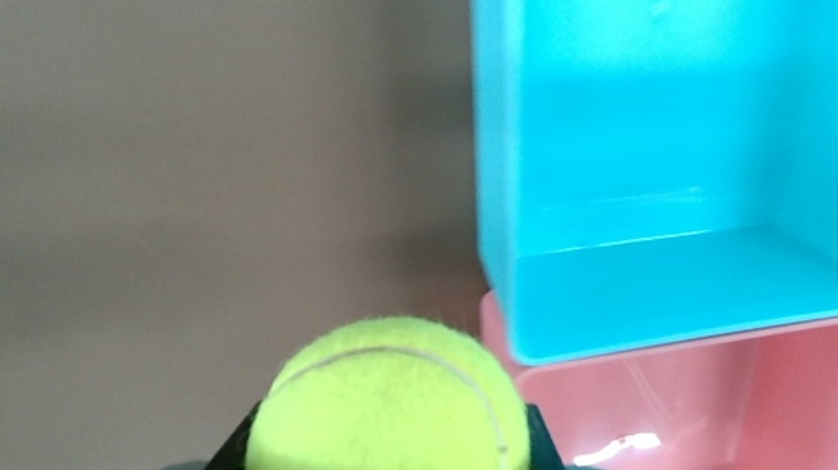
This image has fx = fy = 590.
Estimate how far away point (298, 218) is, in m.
0.344
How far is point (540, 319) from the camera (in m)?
0.317
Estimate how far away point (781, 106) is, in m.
0.378
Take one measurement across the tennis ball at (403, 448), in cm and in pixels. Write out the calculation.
Actual size ≈ 6.0 cm
Opposite edges: (247, 448), (528, 448)
Size in the image = 528 - 247 = 281 px
